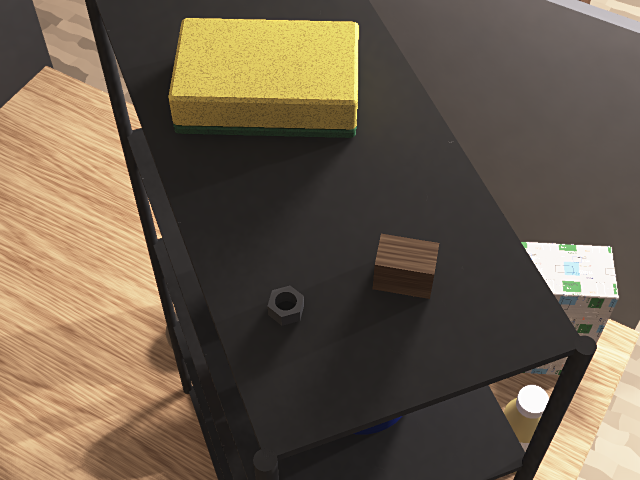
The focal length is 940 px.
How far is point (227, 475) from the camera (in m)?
0.86
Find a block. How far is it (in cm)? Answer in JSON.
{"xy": [405, 266], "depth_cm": 45.0}
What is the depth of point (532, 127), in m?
1.36
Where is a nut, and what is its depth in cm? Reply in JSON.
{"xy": [282, 297], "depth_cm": 46.1}
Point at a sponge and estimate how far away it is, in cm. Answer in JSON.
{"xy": [265, 78], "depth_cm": 51.5}
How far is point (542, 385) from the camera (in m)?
1.08
